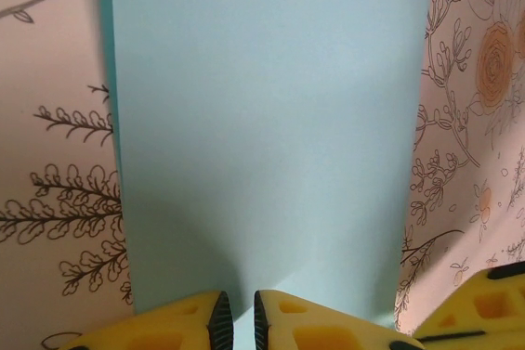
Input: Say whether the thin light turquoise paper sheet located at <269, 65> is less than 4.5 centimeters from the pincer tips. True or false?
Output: False
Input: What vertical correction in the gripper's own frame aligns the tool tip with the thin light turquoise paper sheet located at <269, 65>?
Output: Up by 5.7 centimeters
